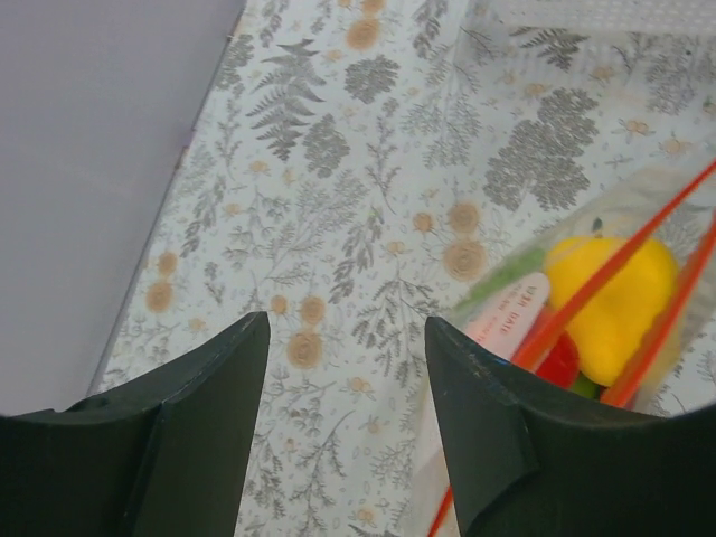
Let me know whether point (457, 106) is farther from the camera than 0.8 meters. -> No
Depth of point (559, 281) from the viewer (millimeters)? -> Approximately 262 millimeters
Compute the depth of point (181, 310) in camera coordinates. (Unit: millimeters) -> Approximately 511 millimeters
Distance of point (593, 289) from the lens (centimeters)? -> Approximately 17.6 centimeters
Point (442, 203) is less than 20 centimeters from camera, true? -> No
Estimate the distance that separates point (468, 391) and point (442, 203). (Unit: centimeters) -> Approximately 35.3 centimeters
